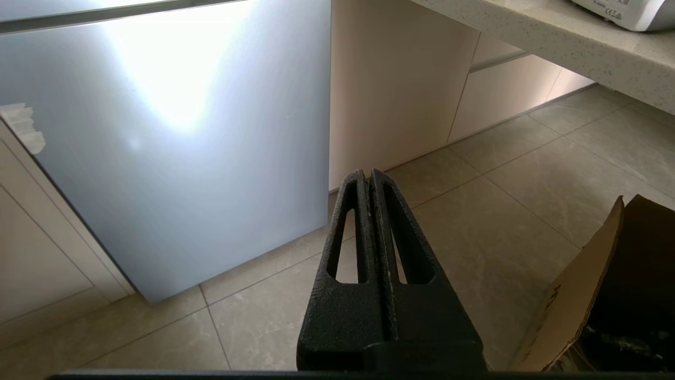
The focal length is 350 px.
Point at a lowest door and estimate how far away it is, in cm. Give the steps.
Pixel: (173, 132)
Edge pixels: (41, 165), (328, 141)
Size in the image = sqrt((328 - 41)^2 + (165 - 141)^2) = 288 px
True size: about 62.2 cm
Depth = focal length * true size / size in the image = 350 * 62.2 / 288 = 75.6 cm
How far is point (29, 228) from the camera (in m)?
0.768
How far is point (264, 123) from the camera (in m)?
0.825
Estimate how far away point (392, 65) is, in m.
1.042
